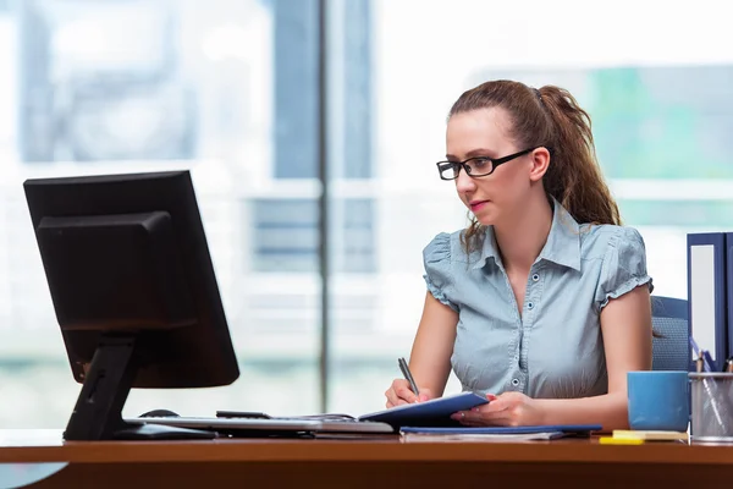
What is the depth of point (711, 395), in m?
3.66
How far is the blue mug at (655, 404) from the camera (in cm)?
370.7
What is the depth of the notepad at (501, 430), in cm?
366.5
